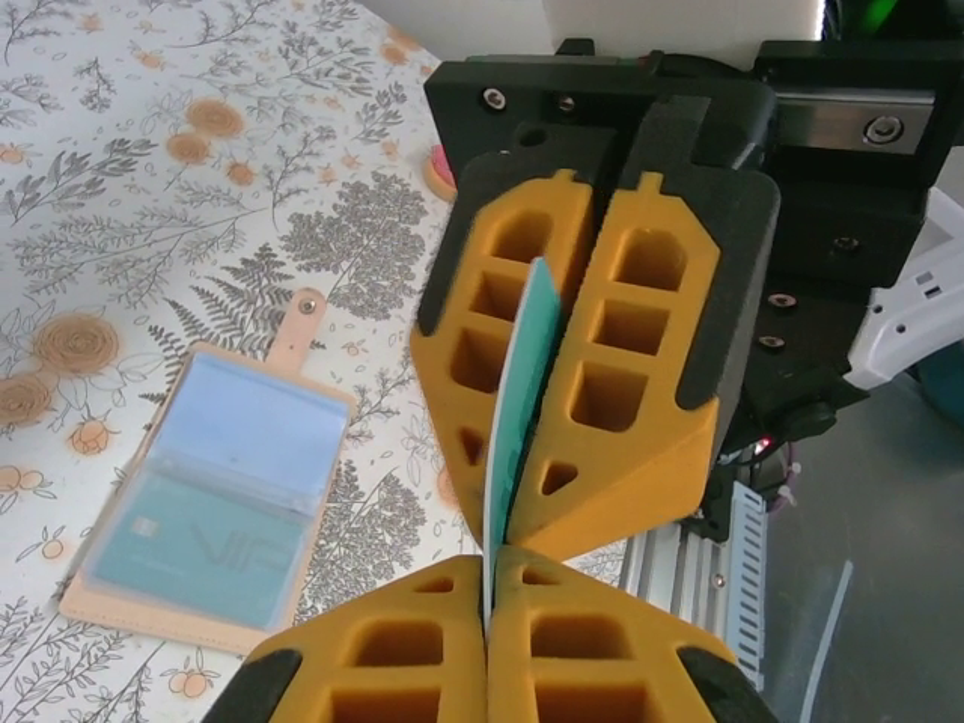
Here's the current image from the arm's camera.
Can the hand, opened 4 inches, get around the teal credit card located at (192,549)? Yes.
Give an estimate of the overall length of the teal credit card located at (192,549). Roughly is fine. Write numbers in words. Four inches.
